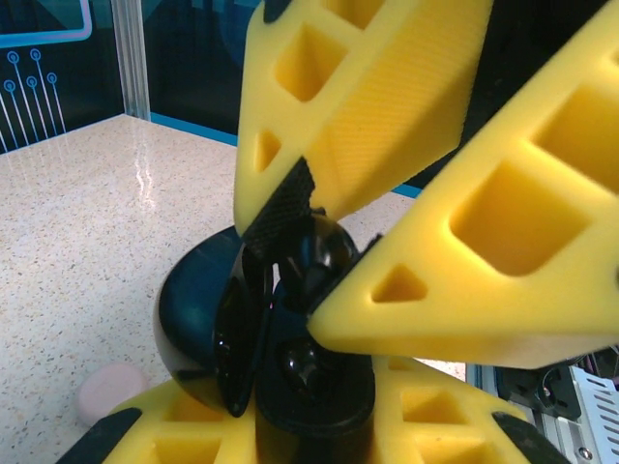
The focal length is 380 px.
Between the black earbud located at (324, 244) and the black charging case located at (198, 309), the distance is 2.2 centimeters.
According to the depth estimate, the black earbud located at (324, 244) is 5.4 centimeters from the camera.
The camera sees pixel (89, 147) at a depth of 63.4 centimeters.
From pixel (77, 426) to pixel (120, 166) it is 42.7 centimeters.
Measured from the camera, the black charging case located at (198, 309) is 5.7 centimeters away.
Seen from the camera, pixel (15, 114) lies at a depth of 60.3 centimeters.
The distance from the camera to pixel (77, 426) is 27.3 centimeters.
